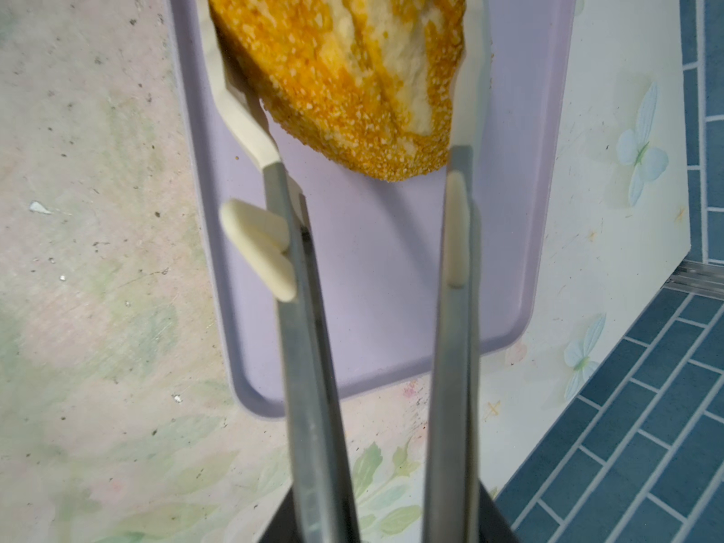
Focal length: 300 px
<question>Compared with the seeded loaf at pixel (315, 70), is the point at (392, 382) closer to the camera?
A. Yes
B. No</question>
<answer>B</answer>
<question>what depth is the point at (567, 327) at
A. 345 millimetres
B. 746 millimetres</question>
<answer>A</answer>
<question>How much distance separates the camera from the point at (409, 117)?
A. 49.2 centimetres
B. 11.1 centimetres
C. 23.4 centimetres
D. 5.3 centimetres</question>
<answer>B</answer>
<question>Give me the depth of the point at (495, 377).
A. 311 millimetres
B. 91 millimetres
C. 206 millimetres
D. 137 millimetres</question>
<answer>A</answer>
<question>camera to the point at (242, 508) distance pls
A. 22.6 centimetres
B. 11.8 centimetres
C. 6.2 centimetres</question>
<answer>A</answer>
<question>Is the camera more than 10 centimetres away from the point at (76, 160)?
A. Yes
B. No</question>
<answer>A</answer>
